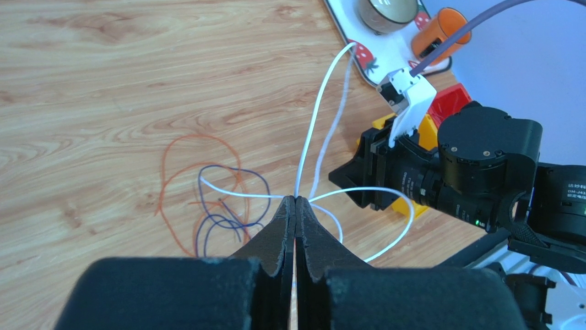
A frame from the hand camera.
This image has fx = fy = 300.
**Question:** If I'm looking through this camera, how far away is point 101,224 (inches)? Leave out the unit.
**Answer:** 15.0

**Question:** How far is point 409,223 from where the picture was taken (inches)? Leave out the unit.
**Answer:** 20.1

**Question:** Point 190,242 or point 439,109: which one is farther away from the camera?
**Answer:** point 439,109

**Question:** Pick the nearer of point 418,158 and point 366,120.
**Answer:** point 418,158

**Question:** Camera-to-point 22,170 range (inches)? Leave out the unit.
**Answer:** 14.5

